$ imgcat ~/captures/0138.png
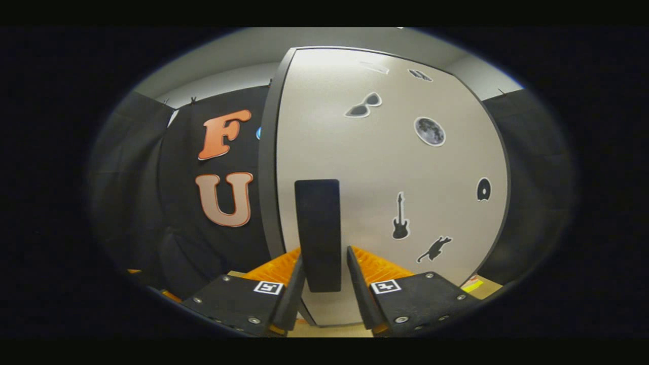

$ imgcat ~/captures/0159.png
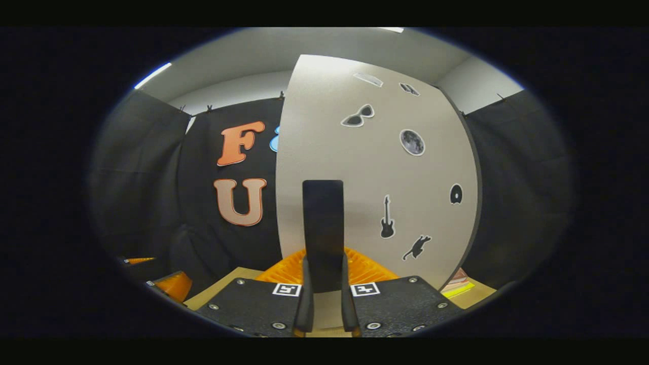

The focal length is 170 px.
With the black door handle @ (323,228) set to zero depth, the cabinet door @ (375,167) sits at 2.3 in.
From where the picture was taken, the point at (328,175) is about 6.5 in away.
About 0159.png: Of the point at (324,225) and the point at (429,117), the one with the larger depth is the point at (429,117).
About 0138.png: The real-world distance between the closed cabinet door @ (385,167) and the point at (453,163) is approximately 4.2 in.
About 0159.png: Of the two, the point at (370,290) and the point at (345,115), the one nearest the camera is the point at (370,290).
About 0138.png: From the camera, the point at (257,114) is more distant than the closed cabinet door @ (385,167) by 19.5 in.
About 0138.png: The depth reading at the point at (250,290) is 2.4 in.
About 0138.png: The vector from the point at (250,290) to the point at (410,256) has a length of 6.8 in.
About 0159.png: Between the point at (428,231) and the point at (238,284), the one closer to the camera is the point at (238,284).
